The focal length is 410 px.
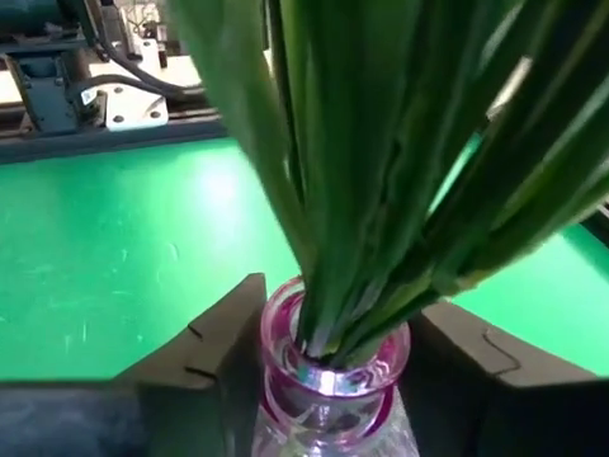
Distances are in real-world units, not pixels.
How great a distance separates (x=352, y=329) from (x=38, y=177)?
0.34m

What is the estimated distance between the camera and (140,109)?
14.40 inches

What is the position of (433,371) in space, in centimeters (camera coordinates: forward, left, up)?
(7.8, -2.4, -2.6)

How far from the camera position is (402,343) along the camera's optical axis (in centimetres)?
8.7

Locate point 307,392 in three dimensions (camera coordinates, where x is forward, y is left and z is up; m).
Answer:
(0.083, -0.001, -0.033)

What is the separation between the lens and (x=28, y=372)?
0.20 meters

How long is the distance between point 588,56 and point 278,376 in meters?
0.07

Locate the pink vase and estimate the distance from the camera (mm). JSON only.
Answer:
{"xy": [333, 381], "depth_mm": 82}

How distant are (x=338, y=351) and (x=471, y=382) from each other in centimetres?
2.4

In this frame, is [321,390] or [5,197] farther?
[5,197]

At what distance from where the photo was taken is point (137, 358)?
21.3cm

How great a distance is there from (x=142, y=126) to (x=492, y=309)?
0.31 meters

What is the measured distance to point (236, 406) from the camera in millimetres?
75

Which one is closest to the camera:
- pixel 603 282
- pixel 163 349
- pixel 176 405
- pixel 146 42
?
pixel 176 405

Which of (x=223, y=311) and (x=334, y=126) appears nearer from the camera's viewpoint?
(x=334, y=126)

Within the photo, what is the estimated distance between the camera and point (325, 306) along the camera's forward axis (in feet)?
0.23

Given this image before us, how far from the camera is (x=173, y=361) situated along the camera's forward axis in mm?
61

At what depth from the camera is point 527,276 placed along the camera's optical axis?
0.909 ft
